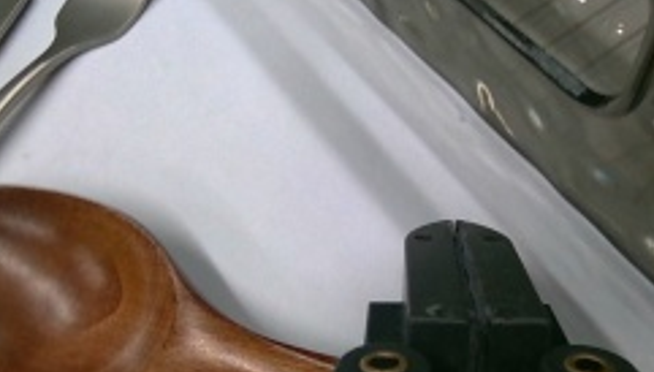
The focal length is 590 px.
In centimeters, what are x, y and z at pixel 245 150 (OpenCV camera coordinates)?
(-1.8, -0.8, 13.8)

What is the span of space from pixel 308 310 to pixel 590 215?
5.8 cm

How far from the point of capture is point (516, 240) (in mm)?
113

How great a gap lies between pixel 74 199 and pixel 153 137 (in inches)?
1.09

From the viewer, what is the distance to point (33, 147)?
0.496 ft

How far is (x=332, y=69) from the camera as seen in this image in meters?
0.145

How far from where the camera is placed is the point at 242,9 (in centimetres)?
16.1

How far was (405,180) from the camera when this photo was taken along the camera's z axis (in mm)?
125

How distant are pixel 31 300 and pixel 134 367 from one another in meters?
0.024

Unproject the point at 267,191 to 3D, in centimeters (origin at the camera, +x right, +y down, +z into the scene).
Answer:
(-1.3, 0.1, 13.1)

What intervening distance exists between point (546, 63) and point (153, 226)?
8.8cm

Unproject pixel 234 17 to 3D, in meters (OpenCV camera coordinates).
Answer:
(-0.023, -0.044, 0.160)

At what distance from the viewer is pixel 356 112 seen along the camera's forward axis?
13.7 cm

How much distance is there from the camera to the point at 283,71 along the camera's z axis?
148mm

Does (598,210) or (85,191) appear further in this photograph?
(85,191)

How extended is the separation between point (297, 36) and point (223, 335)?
0.265 feet

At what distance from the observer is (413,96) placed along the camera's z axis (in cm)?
13.6

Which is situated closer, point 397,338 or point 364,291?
point 397,338

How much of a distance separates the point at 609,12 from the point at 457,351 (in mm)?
106

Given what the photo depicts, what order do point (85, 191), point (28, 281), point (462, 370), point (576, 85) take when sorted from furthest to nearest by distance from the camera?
point (85, 191) → point (28, 281) → point (576, 85) → point (462, 370)

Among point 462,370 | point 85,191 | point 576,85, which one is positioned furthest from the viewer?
point 85,191

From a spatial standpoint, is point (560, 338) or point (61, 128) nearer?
point (560, 338)

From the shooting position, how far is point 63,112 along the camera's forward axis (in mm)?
155
